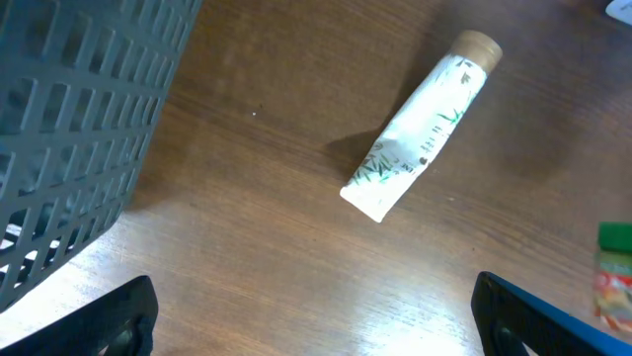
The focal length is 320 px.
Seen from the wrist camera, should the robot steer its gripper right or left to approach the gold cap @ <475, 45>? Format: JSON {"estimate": "right"}
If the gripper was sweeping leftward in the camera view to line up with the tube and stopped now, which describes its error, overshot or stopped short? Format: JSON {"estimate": "overshot"}
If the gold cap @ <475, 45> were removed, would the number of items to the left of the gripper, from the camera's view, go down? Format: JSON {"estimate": "no"}
